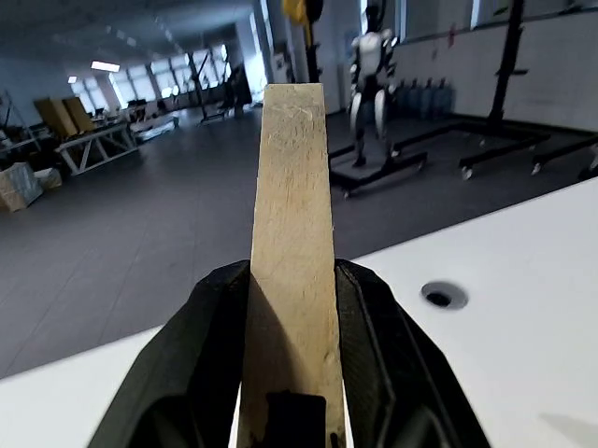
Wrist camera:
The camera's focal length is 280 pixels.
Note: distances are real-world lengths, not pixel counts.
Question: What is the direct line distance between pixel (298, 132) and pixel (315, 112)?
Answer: 1.3 cm

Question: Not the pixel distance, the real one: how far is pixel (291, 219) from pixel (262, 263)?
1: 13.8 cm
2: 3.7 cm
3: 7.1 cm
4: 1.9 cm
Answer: 4: 1.9 cm

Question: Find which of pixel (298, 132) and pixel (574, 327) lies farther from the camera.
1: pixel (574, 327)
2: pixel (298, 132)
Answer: 1: pixel (574, 327)

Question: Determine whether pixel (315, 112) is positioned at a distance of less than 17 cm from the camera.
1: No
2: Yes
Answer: 2: Yes

